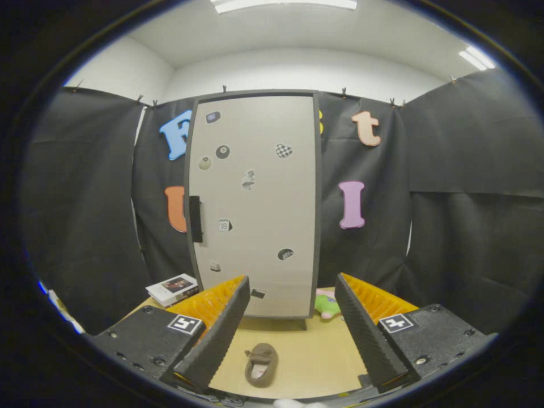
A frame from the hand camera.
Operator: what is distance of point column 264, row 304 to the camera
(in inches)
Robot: 19.2
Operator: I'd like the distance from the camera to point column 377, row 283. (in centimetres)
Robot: 95.7
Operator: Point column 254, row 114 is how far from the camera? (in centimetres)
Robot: 45.1
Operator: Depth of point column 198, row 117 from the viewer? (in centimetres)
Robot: 46.5
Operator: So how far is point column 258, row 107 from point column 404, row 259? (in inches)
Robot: 48.6
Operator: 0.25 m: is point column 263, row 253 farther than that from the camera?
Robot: yep
